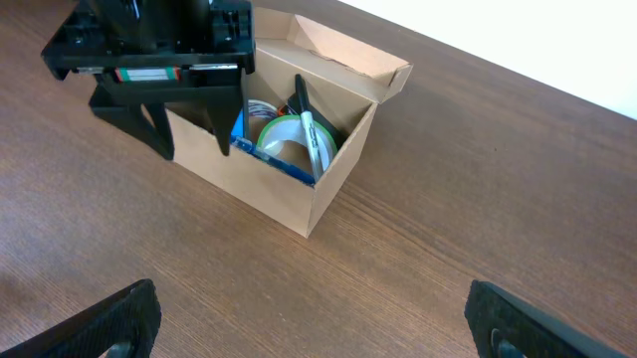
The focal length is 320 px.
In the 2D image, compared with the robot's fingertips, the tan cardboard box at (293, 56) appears higher.
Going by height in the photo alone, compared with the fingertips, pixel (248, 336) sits lower.
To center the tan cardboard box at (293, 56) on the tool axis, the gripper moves 31 mm left and 42 mm up.
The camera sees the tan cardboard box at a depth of 407 mm.
